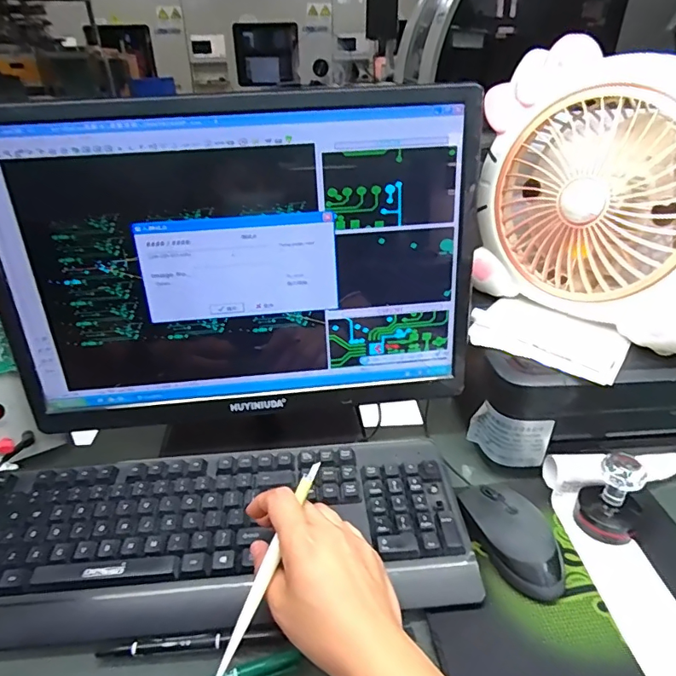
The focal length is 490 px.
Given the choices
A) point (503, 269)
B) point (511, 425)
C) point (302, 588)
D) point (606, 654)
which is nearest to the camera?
point (302, 588)

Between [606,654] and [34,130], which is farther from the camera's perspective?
[34,130]

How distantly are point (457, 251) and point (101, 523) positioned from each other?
0.408m

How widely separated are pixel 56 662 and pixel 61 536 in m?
0.096

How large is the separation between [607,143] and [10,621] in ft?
2.358

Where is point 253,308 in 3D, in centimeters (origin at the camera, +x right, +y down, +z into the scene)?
(-8.2, -2.9, 47.0)

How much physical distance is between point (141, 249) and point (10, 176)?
0.117m

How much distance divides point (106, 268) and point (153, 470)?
0.197 meters

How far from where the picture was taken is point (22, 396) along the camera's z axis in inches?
20.03

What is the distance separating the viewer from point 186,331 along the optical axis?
0.477 m

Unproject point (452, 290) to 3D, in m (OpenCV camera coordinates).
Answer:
(0.113, -0.047, 0.481)

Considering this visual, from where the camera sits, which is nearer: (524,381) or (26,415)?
(524,381)

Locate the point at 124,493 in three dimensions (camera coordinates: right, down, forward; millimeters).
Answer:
(-200, 145, 450)

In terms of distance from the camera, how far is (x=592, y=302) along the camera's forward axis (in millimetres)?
501

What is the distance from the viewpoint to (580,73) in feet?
1.523

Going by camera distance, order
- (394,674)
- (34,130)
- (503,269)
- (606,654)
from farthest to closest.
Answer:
(503,269)
(34,130)
(606,654)
(394,674)

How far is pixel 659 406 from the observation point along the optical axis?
0.478 meters

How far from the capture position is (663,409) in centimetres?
48.1

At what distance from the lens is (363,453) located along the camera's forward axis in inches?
19.17

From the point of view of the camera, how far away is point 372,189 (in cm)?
43.7

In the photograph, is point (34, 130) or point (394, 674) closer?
point (394, 674)

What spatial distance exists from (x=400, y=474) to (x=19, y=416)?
0.406 m

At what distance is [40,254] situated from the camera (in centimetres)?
44.6
